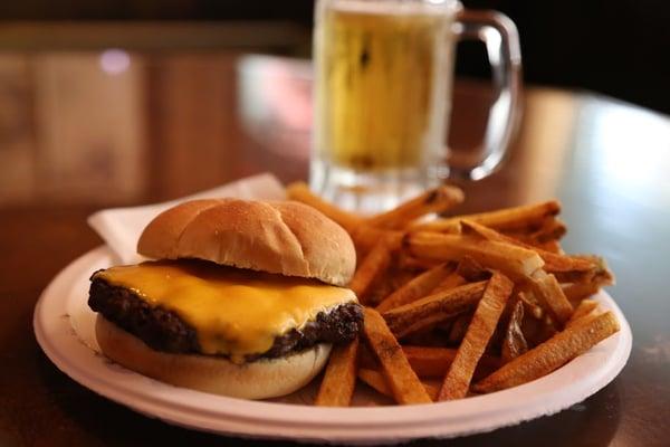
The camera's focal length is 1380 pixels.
The true length of the burger bottom bun at [211, 365], not its pixel size, is nine centimetres.
Tip to tip, the melted cheese slice measures about eleven centimetres.
Measured in 3D, the distance from the melted cheese slice at [229, 301] to the white paper napkin at [140, 216] is twenty centimetres.
To fit around the pile of french fries, the fingers should spread twelve centimetres.
A string stretched from the burger bottom bun at [211, 365] to the pile of french fries at [461, 300] would measure thirteen centimetres.
Taking its longest dimension, the burger top bun at [254, 237] measures about ten centimetres.
